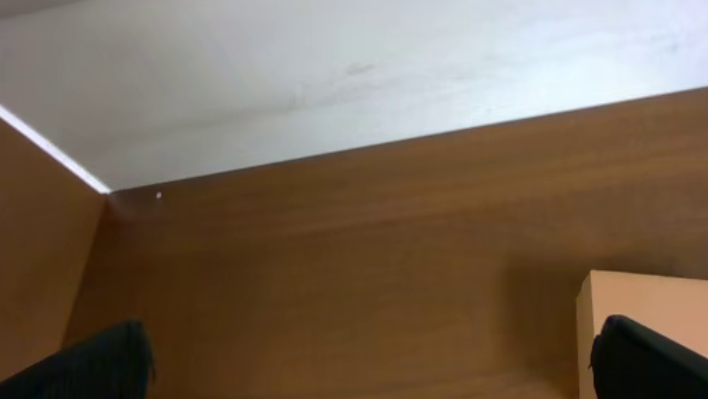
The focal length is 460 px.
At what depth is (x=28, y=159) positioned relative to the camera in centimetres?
73.9

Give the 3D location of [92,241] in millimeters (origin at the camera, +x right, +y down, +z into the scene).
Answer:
(-455, 72, 827)

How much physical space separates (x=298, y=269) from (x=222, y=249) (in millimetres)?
140

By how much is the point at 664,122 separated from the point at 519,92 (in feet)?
0.765

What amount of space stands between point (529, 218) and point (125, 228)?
675 mm

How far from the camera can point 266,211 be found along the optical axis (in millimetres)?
772

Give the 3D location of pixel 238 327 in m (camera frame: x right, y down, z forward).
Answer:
(-0.164, 0.182, 0.674)

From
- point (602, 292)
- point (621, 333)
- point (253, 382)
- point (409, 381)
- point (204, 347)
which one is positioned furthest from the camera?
point (204, 347)

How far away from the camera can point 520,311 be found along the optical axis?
58.9cm

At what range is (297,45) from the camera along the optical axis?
0.610 metres

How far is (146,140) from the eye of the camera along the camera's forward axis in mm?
761

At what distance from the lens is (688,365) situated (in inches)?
2.77

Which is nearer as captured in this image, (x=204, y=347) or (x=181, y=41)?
(x=181, y=41)

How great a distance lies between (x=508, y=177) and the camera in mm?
698

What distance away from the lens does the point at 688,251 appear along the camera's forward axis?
57.6cm

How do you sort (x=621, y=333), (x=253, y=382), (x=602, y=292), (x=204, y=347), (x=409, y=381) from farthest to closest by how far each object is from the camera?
(x=204, y=347) > (x=253, y=382) > (x=409, y=381) > (x=602, y=292) > (x=621, y=333)

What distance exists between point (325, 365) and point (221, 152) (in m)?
0.396

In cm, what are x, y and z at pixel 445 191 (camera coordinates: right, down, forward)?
(14.4, -1.3, 71.1)

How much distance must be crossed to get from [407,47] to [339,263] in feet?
1.067

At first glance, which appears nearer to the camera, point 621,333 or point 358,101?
point 621,333

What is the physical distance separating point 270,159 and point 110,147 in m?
0.257

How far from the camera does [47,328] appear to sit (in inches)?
28.27

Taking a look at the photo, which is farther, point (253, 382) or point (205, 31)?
point (253, 382)
